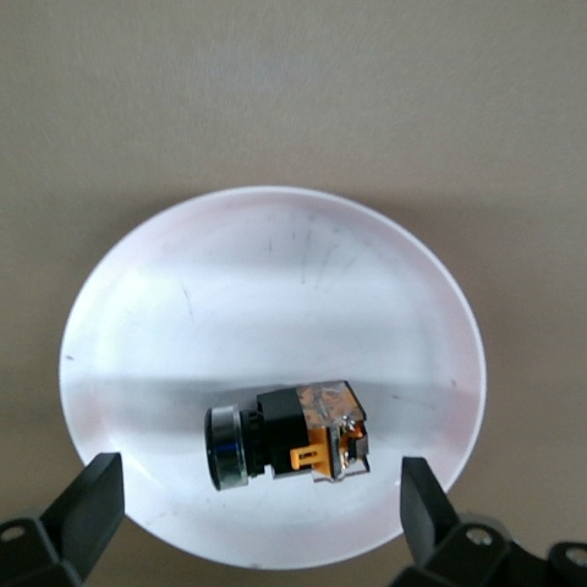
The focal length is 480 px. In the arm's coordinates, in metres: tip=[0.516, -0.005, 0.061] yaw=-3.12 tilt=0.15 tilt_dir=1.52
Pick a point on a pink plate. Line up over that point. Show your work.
Pink plate: at (272, 294)
Going straight down, the gripper lands at: (271, 417)
Offset right in the picture ≈ 0.000 m
Offset up in the picture ≈ 0.046 m
Picture right, in the arm's axes = (cos(yaw), sin(yaw)) = (cos(-3.12), sin(-3.12)) = (-1.000, -0.022)
Picture up, in the arm's axes = (-sin(yaw), cos(yaw)) = (0.022, -1.000)
Move = offset right × picture right + offset up × picture up = 0.000 × (-1.000, -0.022) + 0.046 × (0.022, -1.000) = (0.001, -0.046) m
Goal = tip + move = (0.516, -0.005) + (0.001, -0.046) = (0.517, -0.051) m
Length of the move = √(0.001² + (-0.046)²) = 0.046 m
Lined up before the move (within 0.02 m)? 0.046 ≥ 0.02, so no
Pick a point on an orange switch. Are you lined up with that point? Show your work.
Orange switch: at (289, 442)
Going straight down, the gripper lands at: (271, 417)
Offset right in the picture ≈ 0.007 m
Offset up in the picture ≈ -0.008 m
Picture right, in the arm's axes = (cos(yaw), sin(yaw)) = (cos(-3.12), sin(-3.12)) = (-1.000, -0.022)
Picture up, in the arm's axes = (-sin(yaw), cos(yaw)) = (0.022, -1.000)
Move = offset right × picture right + offset up × picture up = 0.007 × (-1.000, -0.022) + (-0.008) × (0.022, -1.000) = (-0.007, 0.008) m
Goal = tip + move = (0.516, -0.005) + (-0.007, 0.008) = (0.509, 0.003) m
Length of the move = √((-0.007)² + 0.008²) = 0.011 m
Lined up (within 0.02 m)? 0.011 < 0.02, so yes
